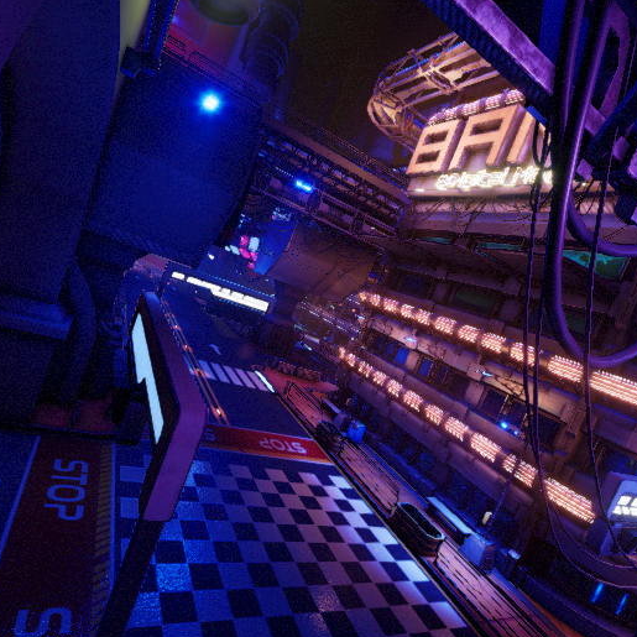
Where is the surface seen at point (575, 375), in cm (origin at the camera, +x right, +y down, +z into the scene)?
(1027, 227, 1650)

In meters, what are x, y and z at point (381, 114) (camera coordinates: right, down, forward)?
(5.37, -17.69, 34.42)

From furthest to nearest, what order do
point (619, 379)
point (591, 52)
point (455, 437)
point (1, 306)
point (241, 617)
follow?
1. point (455, 437)
2. point (619, 379)
3. point (1, 306)
4. point (241, 617)
5. point (591, 52)

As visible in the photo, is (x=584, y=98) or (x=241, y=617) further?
(x=241, y=617)

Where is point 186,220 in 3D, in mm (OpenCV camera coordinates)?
(-5636, -4140, 16423)

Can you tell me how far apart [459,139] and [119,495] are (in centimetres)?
2630

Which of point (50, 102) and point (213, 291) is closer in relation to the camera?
point (50, 102)

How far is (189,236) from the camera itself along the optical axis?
56.4 ft

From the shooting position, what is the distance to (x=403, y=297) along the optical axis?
89.7ft

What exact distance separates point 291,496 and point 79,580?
29.1 ft

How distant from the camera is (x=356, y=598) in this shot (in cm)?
1275

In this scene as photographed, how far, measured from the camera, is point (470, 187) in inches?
900

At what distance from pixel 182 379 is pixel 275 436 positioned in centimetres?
1936

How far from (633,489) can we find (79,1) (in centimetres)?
1419

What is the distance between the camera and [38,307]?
1359 centimetres

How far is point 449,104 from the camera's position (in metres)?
70.9

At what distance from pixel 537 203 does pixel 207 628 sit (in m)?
11.5

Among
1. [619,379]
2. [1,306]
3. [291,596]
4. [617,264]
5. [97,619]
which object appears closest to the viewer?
[97,619]

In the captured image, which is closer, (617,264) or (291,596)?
(291,596)

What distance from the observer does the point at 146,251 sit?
18.5 meters

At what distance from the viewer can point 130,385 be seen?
562cm

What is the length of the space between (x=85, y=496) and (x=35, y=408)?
17.7 ft

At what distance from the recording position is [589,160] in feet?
12.0
